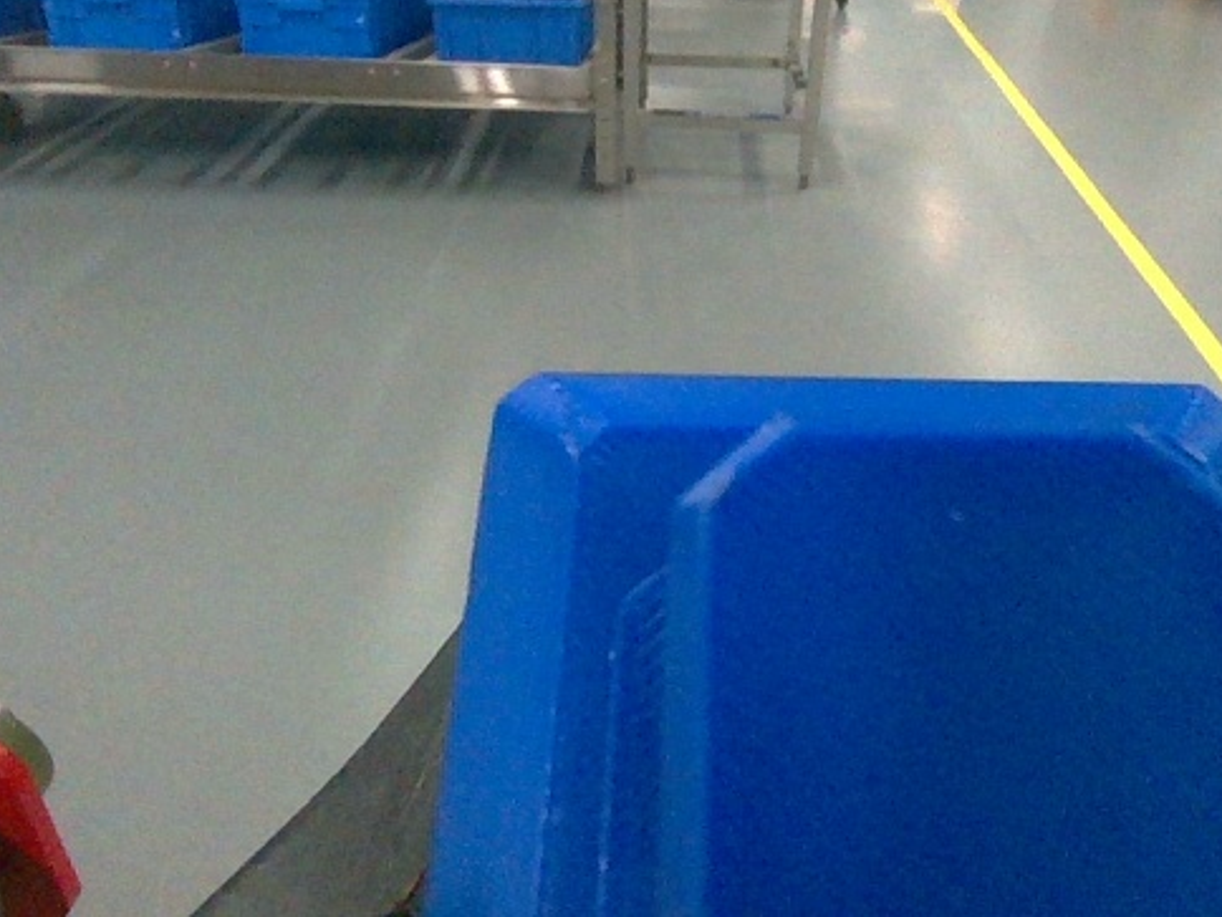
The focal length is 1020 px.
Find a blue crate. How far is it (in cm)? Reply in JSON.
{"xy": [526, 21], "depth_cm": 239.3}
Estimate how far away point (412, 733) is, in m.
0.068
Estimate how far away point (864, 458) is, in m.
0.060
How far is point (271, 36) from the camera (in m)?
2.411
